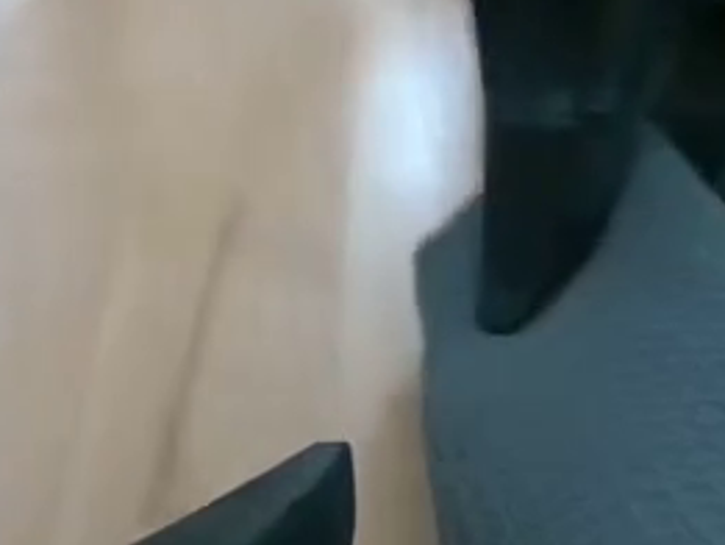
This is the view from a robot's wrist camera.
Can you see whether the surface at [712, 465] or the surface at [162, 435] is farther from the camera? the surface at [162, 435]
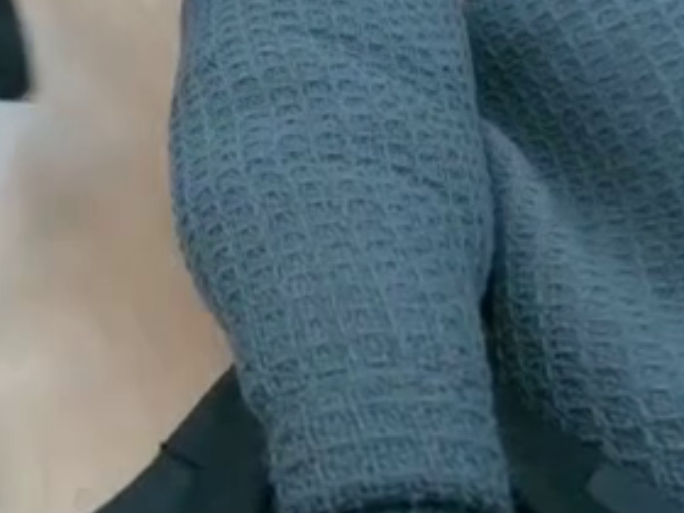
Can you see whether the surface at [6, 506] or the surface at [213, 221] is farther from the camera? the surface at [6, 506]
